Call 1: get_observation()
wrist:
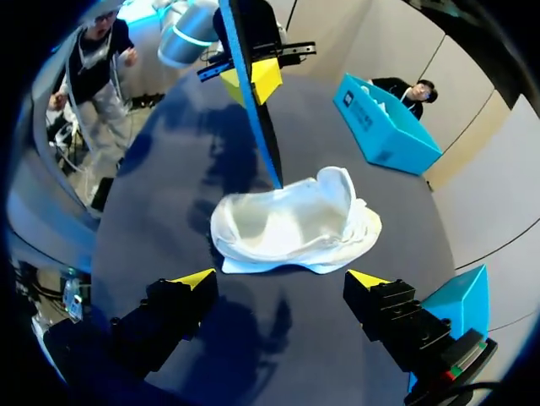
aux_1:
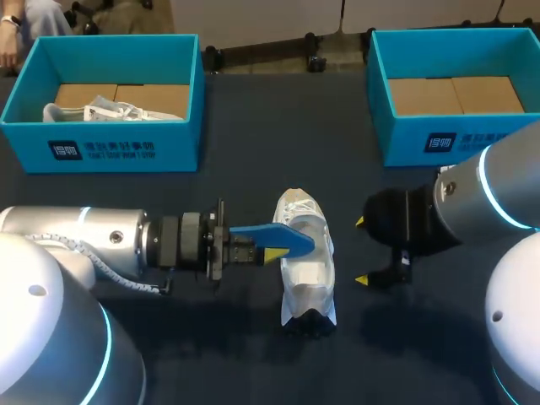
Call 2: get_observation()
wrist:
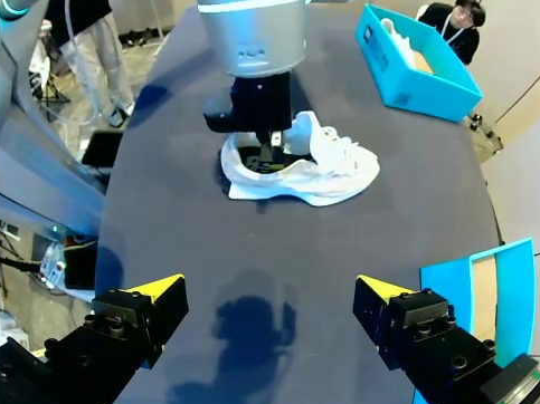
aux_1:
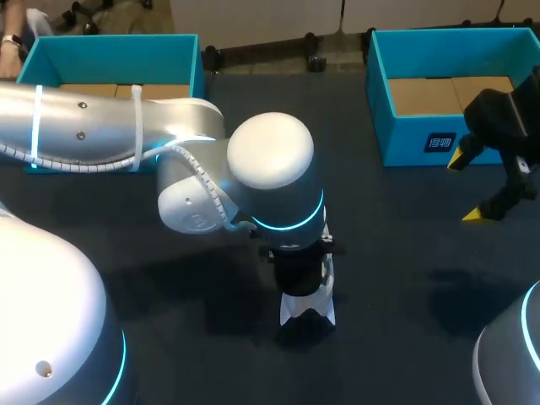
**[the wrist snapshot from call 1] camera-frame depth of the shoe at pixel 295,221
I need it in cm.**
About 23.0 centimetres from the camera.

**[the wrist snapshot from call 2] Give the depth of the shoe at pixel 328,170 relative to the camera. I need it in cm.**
I'd say 35.6 centimetres.

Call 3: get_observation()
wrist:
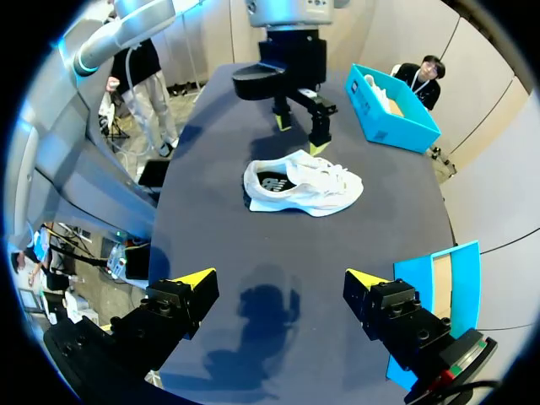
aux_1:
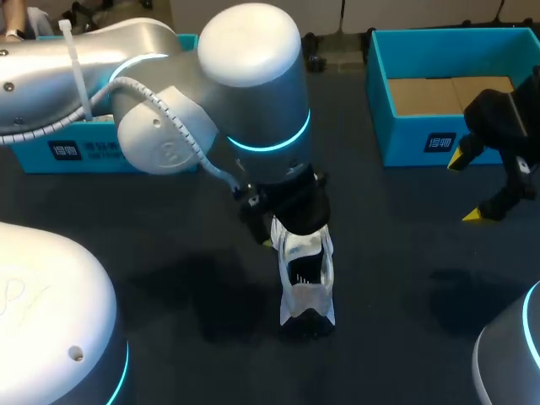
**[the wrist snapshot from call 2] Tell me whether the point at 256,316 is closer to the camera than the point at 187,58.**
yes

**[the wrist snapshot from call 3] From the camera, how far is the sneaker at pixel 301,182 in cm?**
35.4 centimetres from the camera.

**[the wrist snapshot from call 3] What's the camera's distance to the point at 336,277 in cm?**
The point at 336,277 sits about 37.8 centimetres away.

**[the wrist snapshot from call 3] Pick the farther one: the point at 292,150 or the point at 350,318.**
The more distant is the point at 292,150.

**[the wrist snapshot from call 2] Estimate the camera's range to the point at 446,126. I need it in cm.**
It's 52.8 centimetres away.

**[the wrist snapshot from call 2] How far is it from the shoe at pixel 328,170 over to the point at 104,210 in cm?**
It's about 44.1 centimetres.

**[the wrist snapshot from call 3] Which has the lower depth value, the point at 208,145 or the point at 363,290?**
The closer one is the point at 363,290.

